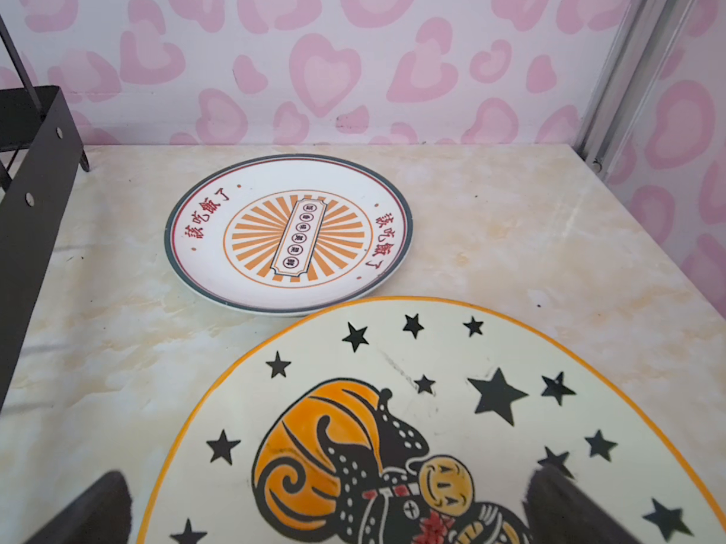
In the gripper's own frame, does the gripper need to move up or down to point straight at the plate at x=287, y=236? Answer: down
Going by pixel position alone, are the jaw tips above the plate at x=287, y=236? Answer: no
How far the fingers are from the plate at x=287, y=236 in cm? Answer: roughly 21.9 cm
